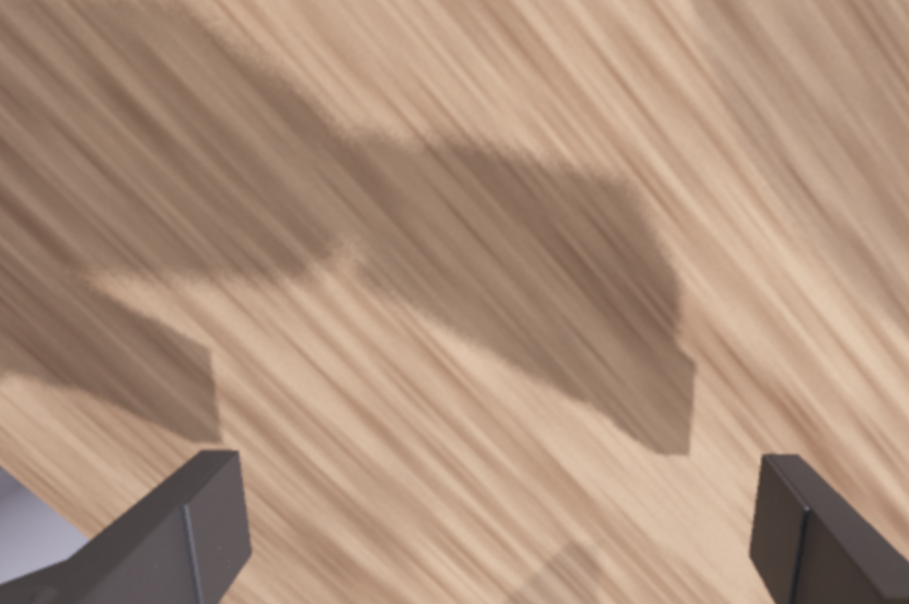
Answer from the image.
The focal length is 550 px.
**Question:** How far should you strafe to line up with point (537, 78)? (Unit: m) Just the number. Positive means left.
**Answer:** -0.007

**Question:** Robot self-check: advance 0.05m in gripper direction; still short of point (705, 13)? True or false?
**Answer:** False

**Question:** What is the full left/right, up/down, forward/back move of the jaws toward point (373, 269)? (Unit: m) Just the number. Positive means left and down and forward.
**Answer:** (0.027, -0.040, 0.023)

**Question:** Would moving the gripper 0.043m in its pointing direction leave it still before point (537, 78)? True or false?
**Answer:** False

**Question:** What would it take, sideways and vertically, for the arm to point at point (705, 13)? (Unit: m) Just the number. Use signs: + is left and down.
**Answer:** (-0.038, -0.089)

